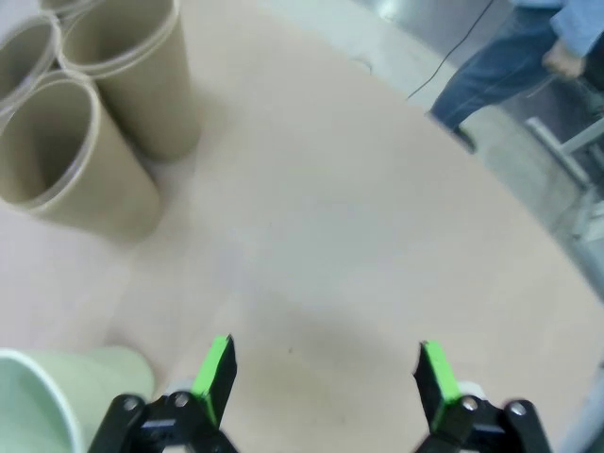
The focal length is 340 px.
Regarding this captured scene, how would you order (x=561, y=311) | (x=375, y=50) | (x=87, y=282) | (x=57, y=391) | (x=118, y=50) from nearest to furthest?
(x=57, y=391) → (x=118, y=50) → (x=87, y=282) → (x=561, y=311) → (x=375, y=50)

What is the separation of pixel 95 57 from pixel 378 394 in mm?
385

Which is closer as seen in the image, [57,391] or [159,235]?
[57,391]

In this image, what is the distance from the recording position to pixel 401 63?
1.425 m

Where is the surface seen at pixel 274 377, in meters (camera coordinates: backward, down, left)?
(-0.292, 0.124, 0.024)

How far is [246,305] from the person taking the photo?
0.300 meters

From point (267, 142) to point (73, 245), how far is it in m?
0.229

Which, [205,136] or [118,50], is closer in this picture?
[118,50]

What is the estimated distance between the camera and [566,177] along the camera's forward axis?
141.9cm

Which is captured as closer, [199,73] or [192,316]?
[192,316]

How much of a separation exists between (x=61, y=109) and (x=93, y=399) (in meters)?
0.189

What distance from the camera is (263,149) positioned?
322 mm

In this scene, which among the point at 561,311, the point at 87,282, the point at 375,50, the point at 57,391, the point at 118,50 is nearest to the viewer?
the point at 57,391

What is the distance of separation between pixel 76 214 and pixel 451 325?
333mm

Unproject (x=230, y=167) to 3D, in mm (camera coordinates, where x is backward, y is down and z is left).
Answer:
(-318, -72, 68)

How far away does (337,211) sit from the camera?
31.8 cm

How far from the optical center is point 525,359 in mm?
309

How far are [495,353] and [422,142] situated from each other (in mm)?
243

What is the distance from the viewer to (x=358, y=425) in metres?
0.289

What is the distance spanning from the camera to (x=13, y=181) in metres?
0.161

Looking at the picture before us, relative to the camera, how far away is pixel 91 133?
0.148 m

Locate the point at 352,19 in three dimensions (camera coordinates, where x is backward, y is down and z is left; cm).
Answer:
(-144.3, -112.9, -26.3)

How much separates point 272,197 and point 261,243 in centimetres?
4.4
